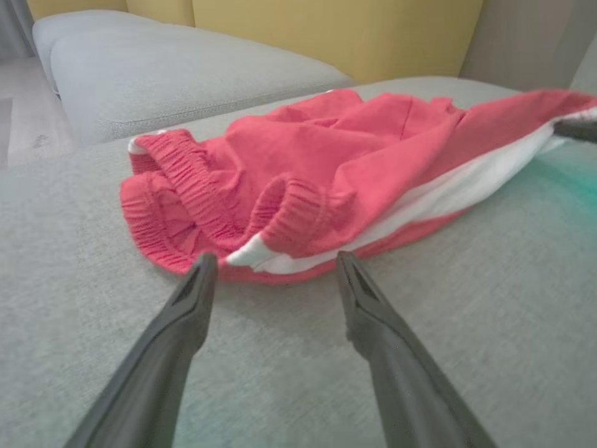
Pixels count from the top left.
Would you say the yellow backrest seen at (x=343, y=30) lies more than 150 cm from where the camera is? No
camera to pixel (x=485, y=291) distance pls
(Unit: cm) 15.9 cm
Find the depth of the garment seen at (x=343, y=149). (Unit: cm) 17.9 cm
Tell me how far into the scene pixel (x=248, y=103) sits, measured from the camera. (Unit: cm) 54.7 cm
Give the 3D distance separating the garment seen at (x=343, y=149) and the yellow backrest seen at (x=343, y=30). (Unit: cm) 70.7 cm
Looking at this photo, is pixel (x=365, y=254) or pixel (x=324, y=317) farther from where the picture was taken? Pixel (x=365, y=254)
Which one is less deep in the scene, pixel (x=39, y=102) or pixel (x=258, y=323)? Pixel (x=258, y=323)
Please report the distance between the lens and pixel (x=502, y=317). (Unit: cm) 14.8 cm
